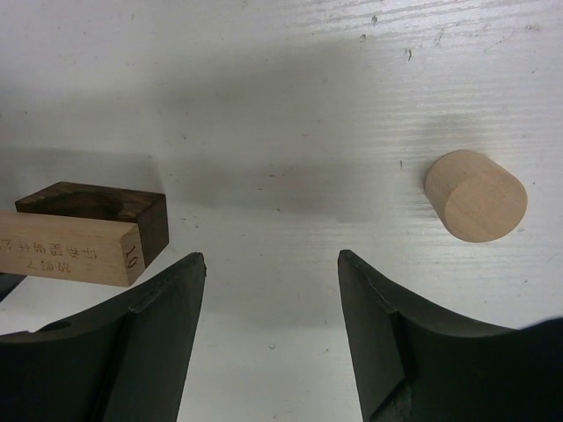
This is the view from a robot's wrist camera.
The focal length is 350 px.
**Question:** Looking at this photo, what's the depth of the dark brown cube at <65, 198>?
A) 0.08 metres
B) 0.16 metres
C) 0.34 metres
**Answer:** B

**Question:** To pick up the pale cylinder at <479, 201>, how wide is it across?
A) 0.02 metres
B) 0.01 metres
C) 0.04 metres
**Answer:** C

